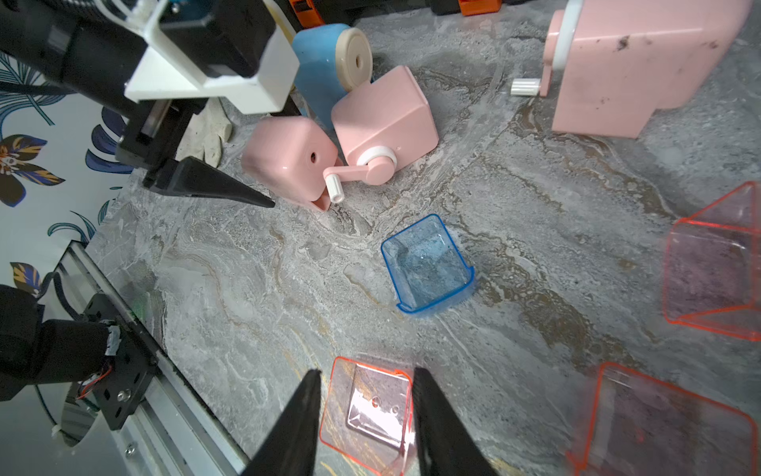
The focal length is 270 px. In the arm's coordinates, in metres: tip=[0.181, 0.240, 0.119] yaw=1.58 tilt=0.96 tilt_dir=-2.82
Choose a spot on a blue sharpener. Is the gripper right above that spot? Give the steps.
Blue sharpener: pixel (329, 62)
Going straight down, the gripper lands at: (432, 375)
Gap right in the picture ≈ -0.051 m
Gap up in the picture ≈ 0.226 m
Picture right, in the arm's axes = (cos(yaw), sin(yaw)) = (cos(1.58), sin(1.58)) = (-0.009, 1.000)
Picture up, in the arm's axes = (-sin(yaw), cos(yaw)) = (-1.000, -0.009)
Move = gap right × picture right + gap up × picture up = -0.051 × (-0.009, 1.000) + 0.226 × (-1.000, -0.009) = (-0.226, -0.053) m
Goal = tip + move = (0.181, 0.240) + (-0.226, -0.053) = (-0.045, 0.187) m
Length of the move = √((-0.226)² + (-0.053)²) = 0.232 m
Lined up (within 0.02 m)? 0.232 ≥ 0.02, so no
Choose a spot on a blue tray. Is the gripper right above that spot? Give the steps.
Blue tray: pixel (425, 267)
Going straight down, the gripper lands at: (432, 375)
Gap right in the picture ≈ 0.002 m
Gap up in the picture ≈ 0.073 m
Picture right, in the arm's axes = (cos(yaw), sin(yaw)) = (cos(1.58), sin(1.58)) = (-0.009, 1.000)
Picture up, in the arm's axes = (-sin(yaw), cos(yaw)) = (-1.000, -0.009)
Move = gap right × picture right + gap up × picture up = 0.002 × (-0.009, 1.000) + 0.073 × (-1.000, -0.009) = (-0.073, 0.001) m
Goal = tip + move = (0.181, 0.240) + (-0.073, 0.001) = (0.108, 0.241) m
Length of the move = √((-0.073)² + 0.001²) = 0.073 m
Lined up (within 0.02 m)? 0.073 ≥ 0.02, so no
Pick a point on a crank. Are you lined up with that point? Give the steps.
Crank: pixel (379, 171)
Going straight down, the gripper lands at: (432, 375)
Gap right in the picture ≈ -0.025 m
Gap up in the picture ≈ 0.145 m
Picture right, in the arm's axes = (cos(yaw), sin(yaw)) = (cos(1.58), sin(1.58)) = (-0.009, 1.000)
Picture up, in the arm's axes = (-sin(yaw), cos(yaw)) = (-1.000, -0.009)
Move = gap right × picture right + gap up × picture up = -0.025 × (-0.009, 1.000) + 0.145 × (-1.000, -0.009) = (-0.145, -0.026) m
Goal = tip + move = (0.181, 0.240) + (-0.145, -0.026) = (0.036, 0.214) m
Length of the move = √((-0.145)² + (-0.026)²) = 0.147 m
Lined up (within 0.02 m)? 0.147 ≥ 0.02, so no
